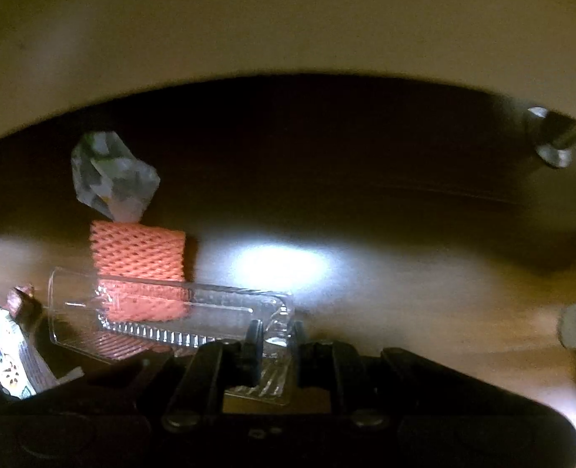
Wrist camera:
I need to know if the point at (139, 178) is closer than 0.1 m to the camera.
no
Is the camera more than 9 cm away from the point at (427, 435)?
no
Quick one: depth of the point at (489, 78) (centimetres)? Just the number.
8.5
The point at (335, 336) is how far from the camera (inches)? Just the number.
10.1
